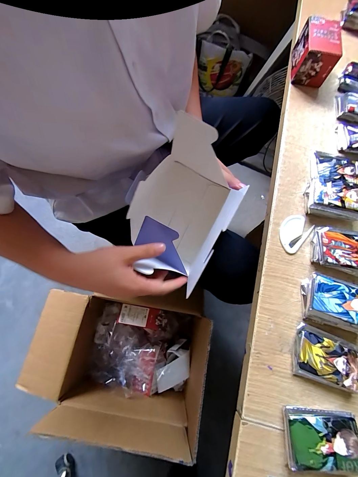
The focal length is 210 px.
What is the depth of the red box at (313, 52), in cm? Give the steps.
Endpoints: (316, 15), (316, 88)
Physical size ≈ 14.6 cm
Apparent size = 88 - 15 = 73 px
Distance from the camera = focal length × physical size / apparent size = 210 × 14.6 / 73 = 42.0 cm
